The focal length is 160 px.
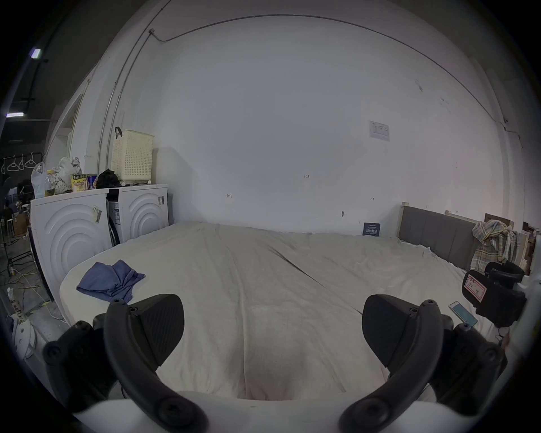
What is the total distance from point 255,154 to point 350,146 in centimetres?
81.5

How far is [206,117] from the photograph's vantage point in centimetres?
125.0

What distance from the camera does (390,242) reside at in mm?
991

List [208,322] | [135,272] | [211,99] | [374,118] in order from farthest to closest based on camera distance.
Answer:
1. [211,99]
2. [374,118]
3. [135,272]
4. [208,322]

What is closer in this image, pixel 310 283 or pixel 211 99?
pixel 310 283

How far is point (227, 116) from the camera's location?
4.051 feet

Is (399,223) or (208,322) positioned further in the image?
(399,223)

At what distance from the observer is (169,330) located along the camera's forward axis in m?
0.06

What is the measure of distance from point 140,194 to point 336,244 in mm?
1458

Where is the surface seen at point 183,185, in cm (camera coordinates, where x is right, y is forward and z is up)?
(-84.6, 138.9, 30.3)

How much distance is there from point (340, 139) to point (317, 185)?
17.94 inches

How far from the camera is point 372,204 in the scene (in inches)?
48.48

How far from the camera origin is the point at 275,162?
1.27 metres

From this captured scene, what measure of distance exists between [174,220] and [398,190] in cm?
219.6

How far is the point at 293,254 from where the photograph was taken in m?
0.81

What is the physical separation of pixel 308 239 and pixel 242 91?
4.649 ft

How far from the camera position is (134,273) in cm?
43.6

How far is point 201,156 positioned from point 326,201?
117.9 cm

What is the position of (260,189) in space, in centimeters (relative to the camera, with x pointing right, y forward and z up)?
(-8.3, 131.7, 22.7)

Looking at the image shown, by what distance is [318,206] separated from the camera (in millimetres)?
1287

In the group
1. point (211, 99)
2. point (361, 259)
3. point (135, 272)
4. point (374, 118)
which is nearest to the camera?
point (135, 272)

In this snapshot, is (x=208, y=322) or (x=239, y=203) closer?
(x=208, y=322)

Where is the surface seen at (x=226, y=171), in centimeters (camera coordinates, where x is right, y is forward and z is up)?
(-38.7, 132.2, 39.6)
